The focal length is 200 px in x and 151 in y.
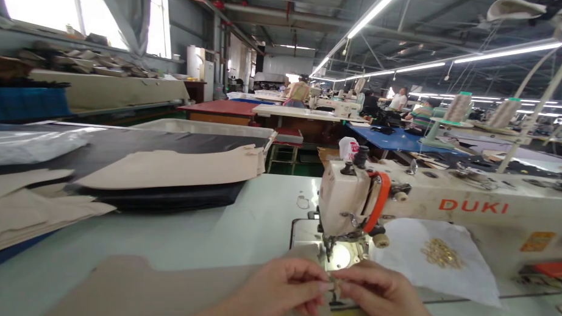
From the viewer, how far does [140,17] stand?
155.06 inches

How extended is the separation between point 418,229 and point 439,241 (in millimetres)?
47

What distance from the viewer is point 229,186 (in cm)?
48.1

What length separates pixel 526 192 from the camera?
214 mm

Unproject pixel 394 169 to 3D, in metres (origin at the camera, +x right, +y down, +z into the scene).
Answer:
(0.161, 0.025, 0.257)

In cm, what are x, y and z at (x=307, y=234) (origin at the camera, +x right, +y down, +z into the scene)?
(5.4, 19.1, 40.2)

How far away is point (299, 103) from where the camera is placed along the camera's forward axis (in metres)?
3.31

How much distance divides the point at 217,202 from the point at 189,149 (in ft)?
1.14

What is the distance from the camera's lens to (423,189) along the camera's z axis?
225 millimetres

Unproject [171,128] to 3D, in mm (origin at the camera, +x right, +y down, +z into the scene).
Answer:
(-827, -328, 1801)

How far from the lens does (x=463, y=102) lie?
1.438 feet

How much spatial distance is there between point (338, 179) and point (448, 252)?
0.34 meters

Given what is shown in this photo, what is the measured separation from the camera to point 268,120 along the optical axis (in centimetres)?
235.5

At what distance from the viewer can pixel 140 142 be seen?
2.587ft

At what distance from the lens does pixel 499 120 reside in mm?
430
